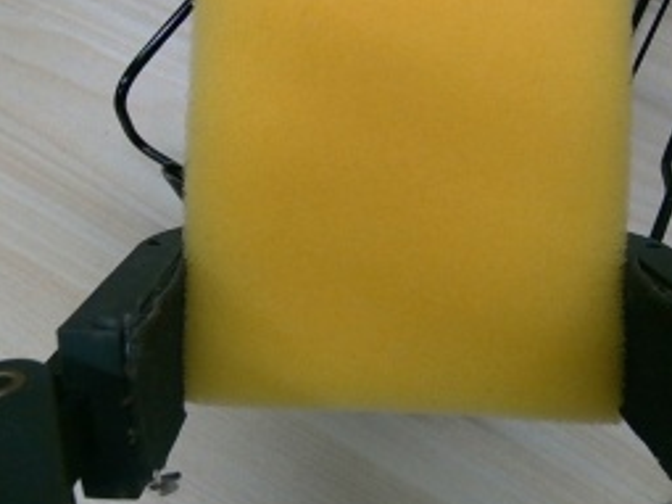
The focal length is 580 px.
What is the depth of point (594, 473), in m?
0.183
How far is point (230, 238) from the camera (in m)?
0.084
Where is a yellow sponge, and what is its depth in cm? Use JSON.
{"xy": [409, 157], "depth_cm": 8.3}
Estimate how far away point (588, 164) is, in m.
0.083
